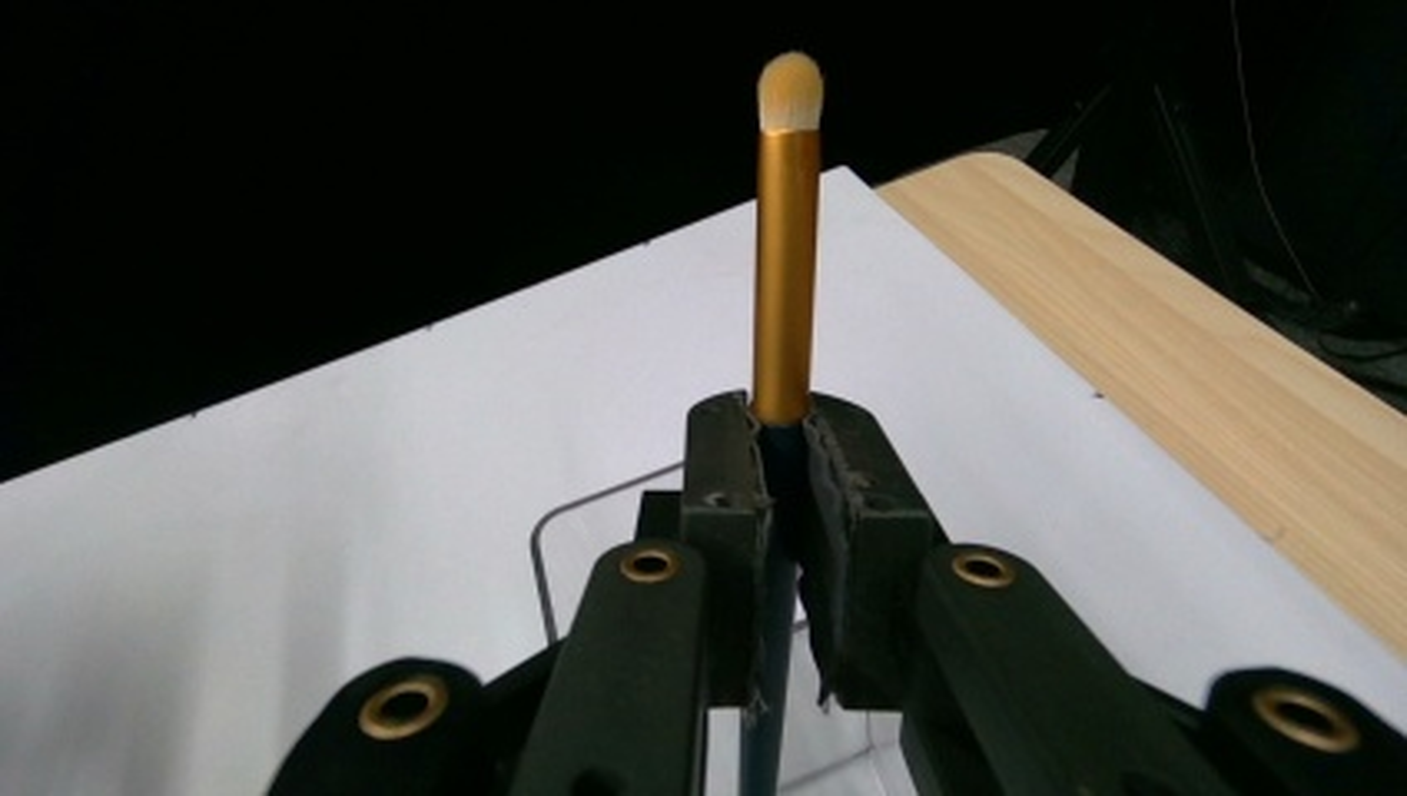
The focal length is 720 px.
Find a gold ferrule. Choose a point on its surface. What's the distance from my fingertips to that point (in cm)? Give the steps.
Where the fingertips would meet: pixel (760, 441), depth ≈ 11.2 cm
Gold ferrule: pixel (788, 150), depth ≈ 8.3 cm
Forward = object depth − fingertip depth = 8.3 − 11.2 = -2.9 cm
Right of the fingertips ≈ 0.1 cm
Down from the fingertips ≈ -3.5 cm
Distance = √(forward² + right² + down²) = √((-2.9)² + 0.1² + (-3.5)²) = 4.5 cm
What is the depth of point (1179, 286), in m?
0.340
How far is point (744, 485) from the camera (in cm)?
7.8
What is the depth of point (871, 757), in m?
0.206
